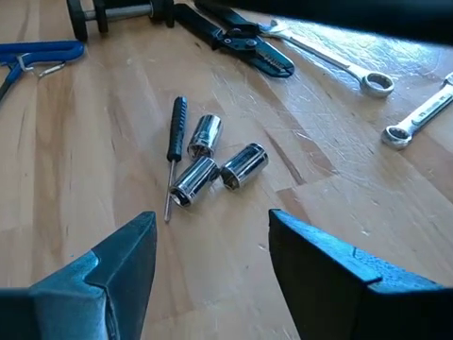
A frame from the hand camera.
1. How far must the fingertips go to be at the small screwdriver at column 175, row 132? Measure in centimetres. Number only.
10
